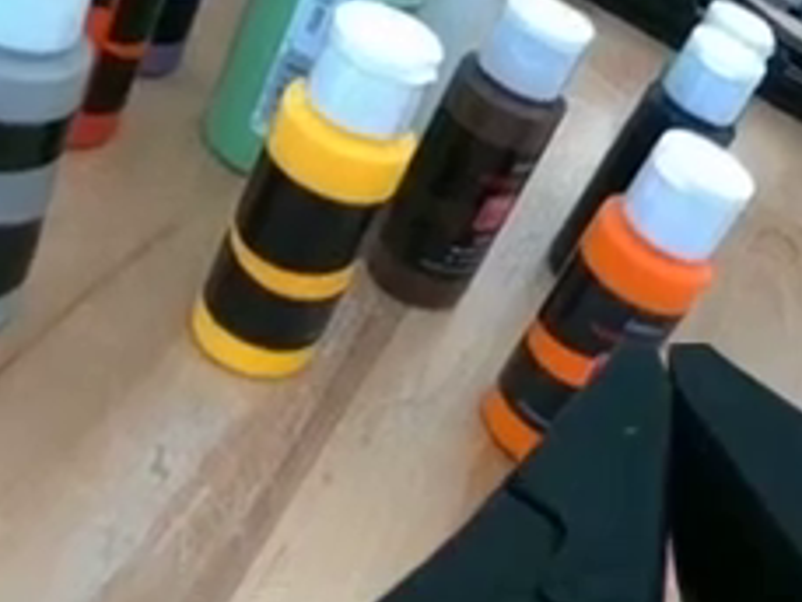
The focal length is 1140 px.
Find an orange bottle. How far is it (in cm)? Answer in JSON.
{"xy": [639, 274], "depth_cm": 28.1}
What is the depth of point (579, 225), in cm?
39.1
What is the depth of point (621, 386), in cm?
9.4
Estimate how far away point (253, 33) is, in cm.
34.2
